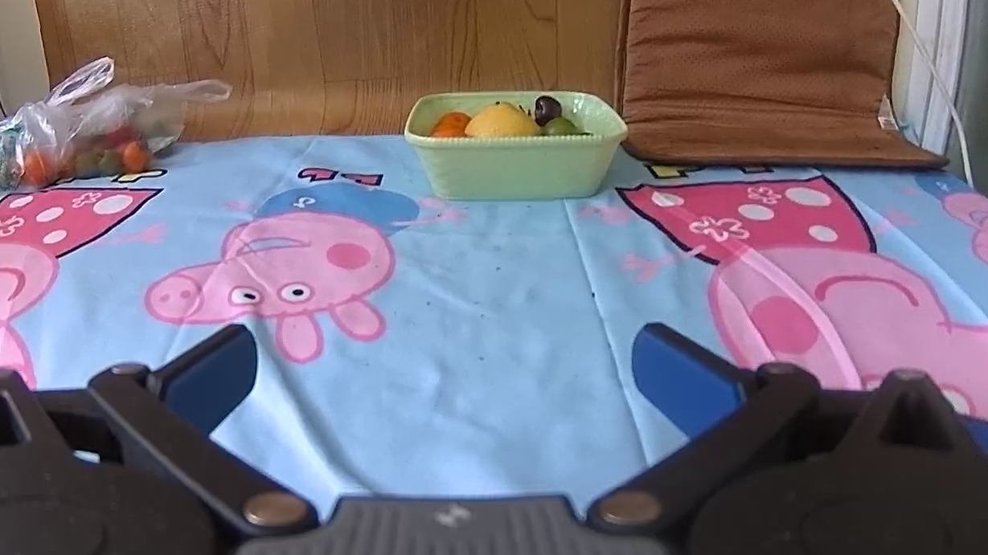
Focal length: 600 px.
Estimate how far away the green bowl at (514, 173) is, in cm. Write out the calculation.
True span ≈ 15.3 cm
Opposite edges: (409, 145), (620, 145)
Apparent span = 620 - 409 = 211 px
Distance from the camera = focal length * true span / apparent span = 600 * 15.3 / 211 = 43.5 cm
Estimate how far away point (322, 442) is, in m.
0.237
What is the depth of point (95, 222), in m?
0.436
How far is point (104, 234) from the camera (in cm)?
41.3
